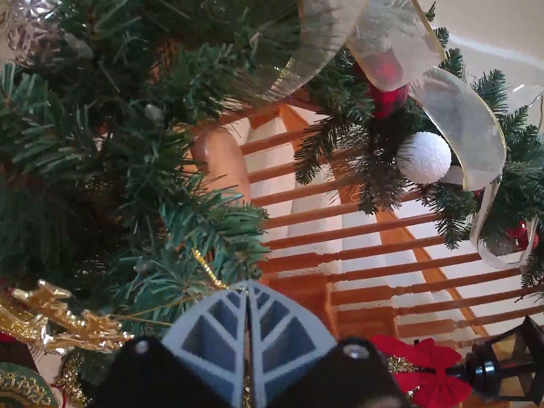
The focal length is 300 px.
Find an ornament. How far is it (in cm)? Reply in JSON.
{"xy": [425, 153], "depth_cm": 36.6}
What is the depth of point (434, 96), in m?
0.310
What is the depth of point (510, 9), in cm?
117.2
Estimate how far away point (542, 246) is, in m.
0.538
